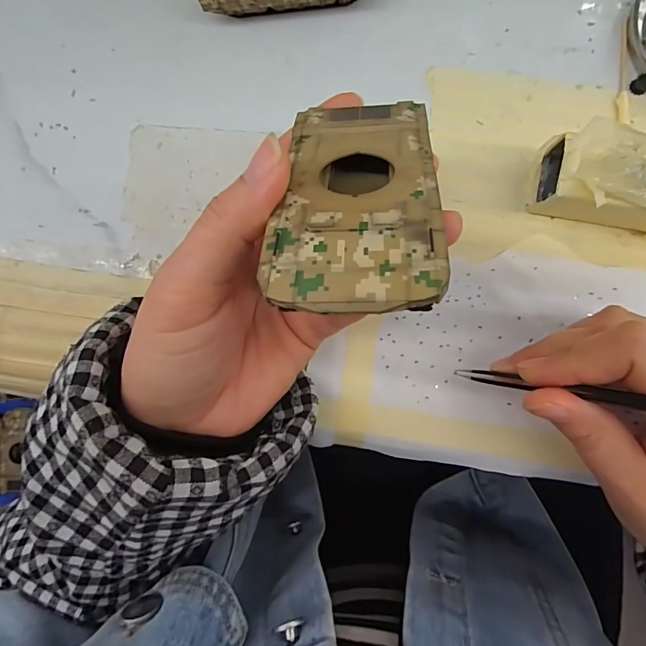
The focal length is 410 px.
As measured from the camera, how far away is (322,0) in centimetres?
19.6

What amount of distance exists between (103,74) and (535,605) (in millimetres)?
396

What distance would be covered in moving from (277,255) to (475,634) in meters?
0.237

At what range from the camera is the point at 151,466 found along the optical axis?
13.9 centimetres

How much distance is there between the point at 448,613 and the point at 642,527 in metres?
0.124

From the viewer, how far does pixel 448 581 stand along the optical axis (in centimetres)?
26.1

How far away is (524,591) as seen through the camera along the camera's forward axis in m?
0.261

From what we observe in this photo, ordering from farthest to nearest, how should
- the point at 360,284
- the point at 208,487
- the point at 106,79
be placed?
the point at 106,79
the point at 208,487
the point at 360,284

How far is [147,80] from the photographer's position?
0.720 feet

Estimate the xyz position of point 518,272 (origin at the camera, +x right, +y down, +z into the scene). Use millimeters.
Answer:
(100, -27, 200)

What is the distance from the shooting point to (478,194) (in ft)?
0.665

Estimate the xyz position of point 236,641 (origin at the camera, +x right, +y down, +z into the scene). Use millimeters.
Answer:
(-39, 146, 209)

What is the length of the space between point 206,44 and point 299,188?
15.6 cm

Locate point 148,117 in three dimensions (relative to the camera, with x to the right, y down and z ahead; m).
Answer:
(-0.097, -0.116, 0.221)

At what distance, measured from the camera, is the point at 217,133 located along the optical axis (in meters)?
0.218

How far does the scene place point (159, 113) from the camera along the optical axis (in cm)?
22.0

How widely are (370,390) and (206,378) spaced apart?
95 millimetres

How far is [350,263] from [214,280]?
4.5cm

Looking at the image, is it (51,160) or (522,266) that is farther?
(51,160)

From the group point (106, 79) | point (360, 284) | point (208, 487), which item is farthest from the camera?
point (106, 79)

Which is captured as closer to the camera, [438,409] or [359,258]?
[359,258]

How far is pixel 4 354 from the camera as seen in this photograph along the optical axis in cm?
23.0

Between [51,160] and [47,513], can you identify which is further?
[51,160]
